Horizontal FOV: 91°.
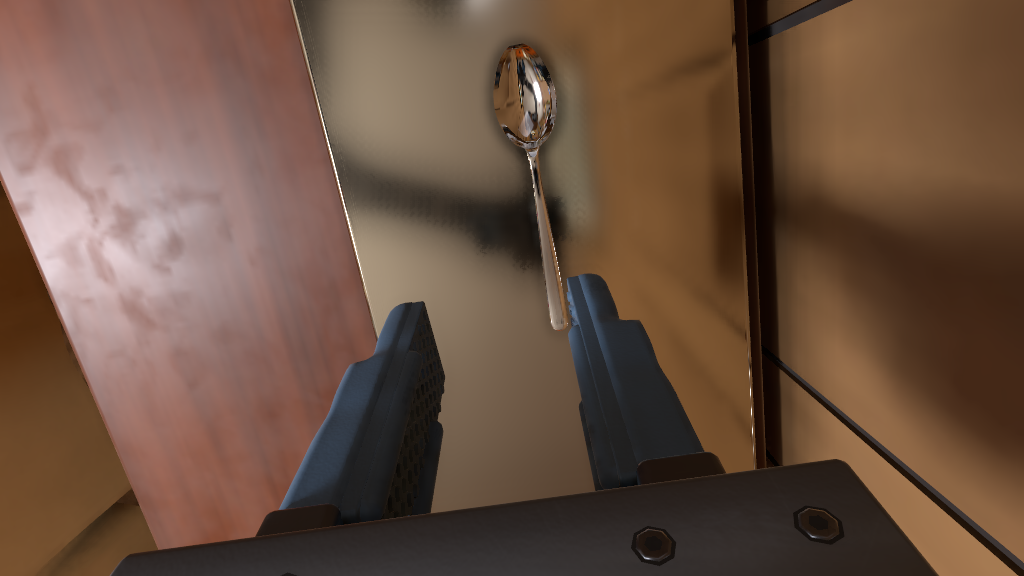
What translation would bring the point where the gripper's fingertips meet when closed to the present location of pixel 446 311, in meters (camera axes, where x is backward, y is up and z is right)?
(-0.117, 0.000, -0.032)

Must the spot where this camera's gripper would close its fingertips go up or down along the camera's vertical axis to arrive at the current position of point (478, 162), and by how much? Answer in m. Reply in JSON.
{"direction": "up", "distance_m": 0.074}

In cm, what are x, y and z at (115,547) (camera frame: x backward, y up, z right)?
(-94.1, -48.1, -73.4)

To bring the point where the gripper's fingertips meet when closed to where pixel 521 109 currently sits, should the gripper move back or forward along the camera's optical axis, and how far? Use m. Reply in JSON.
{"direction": "forward", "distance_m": 0.087}

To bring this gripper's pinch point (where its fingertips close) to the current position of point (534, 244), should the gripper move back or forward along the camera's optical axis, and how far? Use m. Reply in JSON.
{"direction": "forward", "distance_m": 0.106}

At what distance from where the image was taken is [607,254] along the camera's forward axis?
0.852 ft

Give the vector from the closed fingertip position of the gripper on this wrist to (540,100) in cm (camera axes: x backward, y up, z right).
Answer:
(-8.4, 10.0, 1.6)

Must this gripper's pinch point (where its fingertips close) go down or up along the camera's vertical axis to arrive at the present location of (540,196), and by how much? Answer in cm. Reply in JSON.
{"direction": "up", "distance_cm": 5.6}

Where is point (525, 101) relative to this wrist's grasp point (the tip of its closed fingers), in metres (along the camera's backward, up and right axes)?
(-0.086, 0.100, 0.009)

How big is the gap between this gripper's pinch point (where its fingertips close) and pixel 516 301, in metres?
0.12

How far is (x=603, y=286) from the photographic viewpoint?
0.14m

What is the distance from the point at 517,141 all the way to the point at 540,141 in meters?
0.01

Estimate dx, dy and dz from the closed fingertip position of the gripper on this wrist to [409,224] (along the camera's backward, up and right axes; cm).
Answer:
(-10.5, 4.5, -4.9)

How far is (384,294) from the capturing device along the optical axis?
26.8 cm

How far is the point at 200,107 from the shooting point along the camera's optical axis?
25.6 centimetres

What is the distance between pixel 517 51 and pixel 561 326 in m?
0.14

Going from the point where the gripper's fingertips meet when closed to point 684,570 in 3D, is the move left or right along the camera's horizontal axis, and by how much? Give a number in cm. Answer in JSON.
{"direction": "right", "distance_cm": 2.1}

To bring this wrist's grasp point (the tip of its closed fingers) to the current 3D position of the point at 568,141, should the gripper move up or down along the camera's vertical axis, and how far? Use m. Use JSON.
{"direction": "up", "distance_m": 0.083}

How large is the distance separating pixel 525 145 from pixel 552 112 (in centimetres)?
1.9

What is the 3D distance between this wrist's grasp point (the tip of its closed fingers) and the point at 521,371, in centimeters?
13.0
